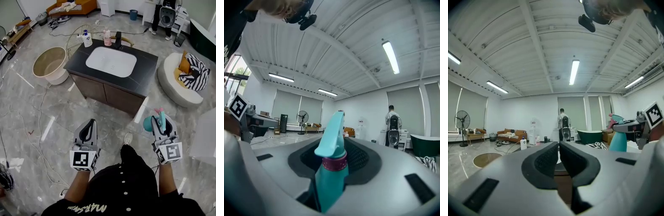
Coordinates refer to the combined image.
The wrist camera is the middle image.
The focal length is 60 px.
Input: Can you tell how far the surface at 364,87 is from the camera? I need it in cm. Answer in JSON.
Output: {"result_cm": 303.8}
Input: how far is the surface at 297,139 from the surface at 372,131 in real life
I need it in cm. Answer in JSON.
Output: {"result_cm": 348.5}
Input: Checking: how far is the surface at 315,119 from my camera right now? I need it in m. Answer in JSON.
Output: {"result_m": 4.650}
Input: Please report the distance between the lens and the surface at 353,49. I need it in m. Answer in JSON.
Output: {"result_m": 1.234}
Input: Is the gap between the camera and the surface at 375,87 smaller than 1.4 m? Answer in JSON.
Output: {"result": false}
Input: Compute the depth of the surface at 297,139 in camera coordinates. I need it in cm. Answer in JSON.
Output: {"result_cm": 255.9}
